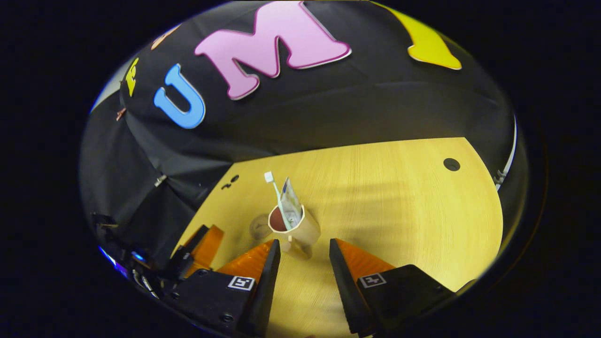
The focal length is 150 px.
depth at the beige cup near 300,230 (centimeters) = 25.2
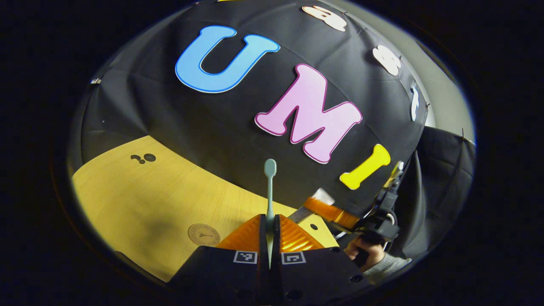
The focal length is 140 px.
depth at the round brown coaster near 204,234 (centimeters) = 29.2
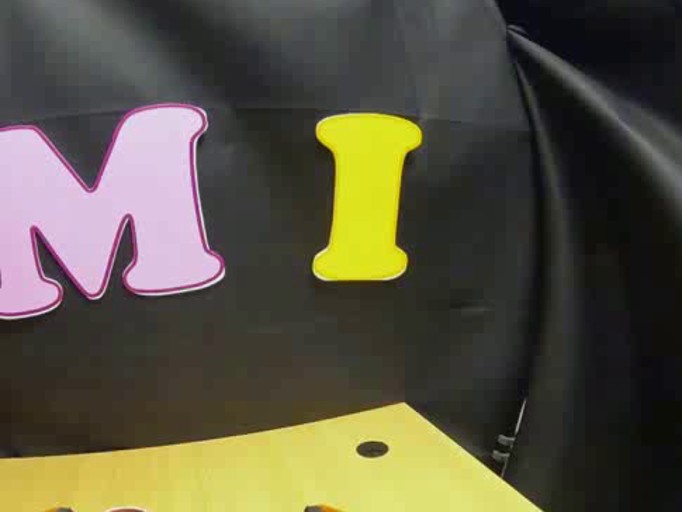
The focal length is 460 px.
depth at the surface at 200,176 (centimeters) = 60.6
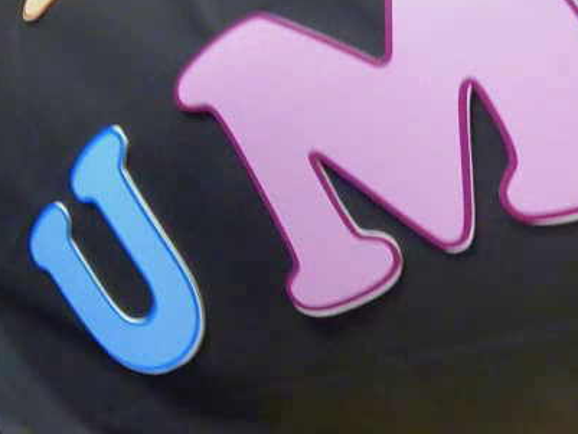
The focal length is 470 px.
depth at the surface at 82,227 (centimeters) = 56.7
